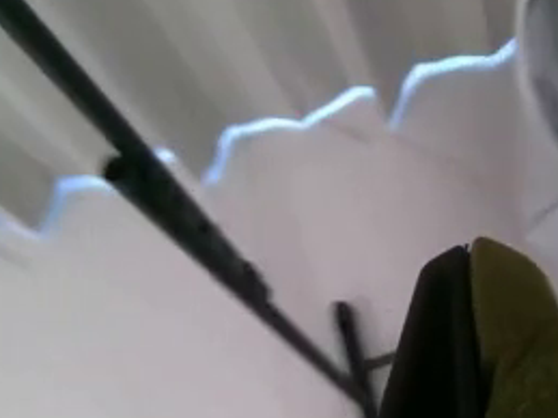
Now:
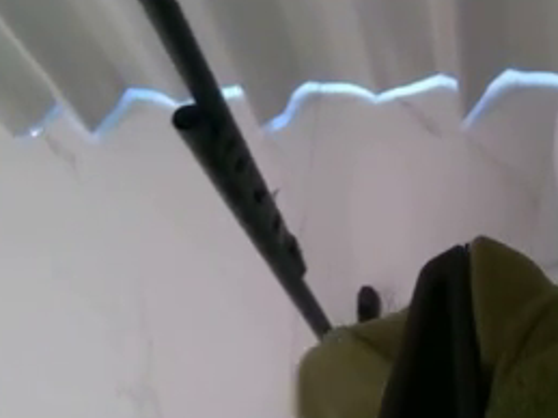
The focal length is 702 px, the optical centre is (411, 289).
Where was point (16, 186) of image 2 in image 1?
out of view
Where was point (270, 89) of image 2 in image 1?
[197, 144]
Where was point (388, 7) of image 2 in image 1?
[286, 33]
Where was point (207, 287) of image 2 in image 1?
[186, 346]
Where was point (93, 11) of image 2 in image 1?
[5, 112]
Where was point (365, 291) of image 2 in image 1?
[339, 308]
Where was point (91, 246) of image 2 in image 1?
[63, 338]
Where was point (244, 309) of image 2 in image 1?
[227, 356]
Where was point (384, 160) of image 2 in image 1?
[323, 179]
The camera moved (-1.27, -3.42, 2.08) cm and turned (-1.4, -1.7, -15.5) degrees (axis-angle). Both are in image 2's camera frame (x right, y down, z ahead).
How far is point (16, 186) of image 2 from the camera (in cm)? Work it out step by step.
Match in image 1: out of view, so can't triangulate
Depth ~ 150.8 cm
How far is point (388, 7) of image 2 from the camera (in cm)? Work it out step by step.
Match in image 1: (286, 33)
Lens distortion: small
Without the rotation = (286, 33) rotated by (1.4, 1.7, 15.5) degrees = (382, -7)
Disparity in y = -7 - 7 = -14 px
Pixels from centre = -7 - 289 = -296 px
Depth = (focal length * move down - pixels from centre * move ahead) / disparity = (702 * (-3.42) - (-296) * 2.08) / (-14) = (-2400.84 - (-615.68)) / (-14) = -1785.16 / (-14) = 127.5 cm
